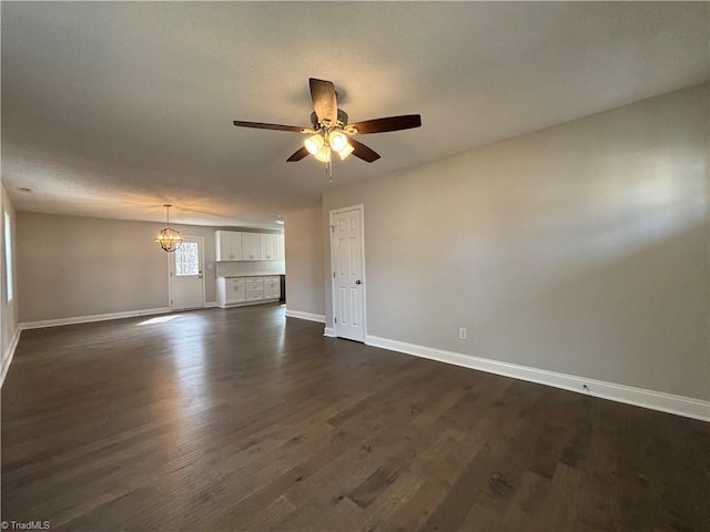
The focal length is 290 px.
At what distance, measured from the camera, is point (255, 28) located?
1.57 metres

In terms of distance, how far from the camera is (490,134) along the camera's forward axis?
116 inches

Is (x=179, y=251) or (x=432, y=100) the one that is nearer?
(x=432, y=100)

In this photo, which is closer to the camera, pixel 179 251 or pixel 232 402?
pixel 232 402

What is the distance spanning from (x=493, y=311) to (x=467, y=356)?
0.63m

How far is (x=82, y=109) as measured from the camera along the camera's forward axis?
230 cm

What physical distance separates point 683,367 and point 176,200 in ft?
22.7

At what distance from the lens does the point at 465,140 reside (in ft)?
10.1

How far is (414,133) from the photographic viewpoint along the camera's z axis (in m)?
2.87

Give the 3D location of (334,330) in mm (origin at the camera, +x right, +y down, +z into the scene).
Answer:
(-362, 1146, 5102)

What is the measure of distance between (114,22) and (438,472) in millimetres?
3082

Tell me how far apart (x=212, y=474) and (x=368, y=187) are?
3.76 metres

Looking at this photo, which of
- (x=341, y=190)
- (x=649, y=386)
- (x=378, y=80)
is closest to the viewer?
(x=378, y=80)

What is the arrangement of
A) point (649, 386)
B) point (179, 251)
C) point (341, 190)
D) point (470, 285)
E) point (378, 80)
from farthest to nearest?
point (179, 251) > point (341, 190) > point (470, 285) > point (649, 386) > point (378, 80)

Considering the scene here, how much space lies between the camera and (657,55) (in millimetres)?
1900

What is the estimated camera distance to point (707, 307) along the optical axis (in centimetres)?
222

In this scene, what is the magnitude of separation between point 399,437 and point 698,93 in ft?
11.4

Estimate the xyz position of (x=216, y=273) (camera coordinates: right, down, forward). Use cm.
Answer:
(-428, 22, 895)

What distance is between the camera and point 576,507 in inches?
58.5

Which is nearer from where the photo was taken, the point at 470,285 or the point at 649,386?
the point at 649,386

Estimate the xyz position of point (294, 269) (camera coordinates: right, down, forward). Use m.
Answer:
(-1.48, 0.09, 7.06)

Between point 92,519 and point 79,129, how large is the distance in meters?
3.01

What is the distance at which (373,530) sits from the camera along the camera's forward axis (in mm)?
1367
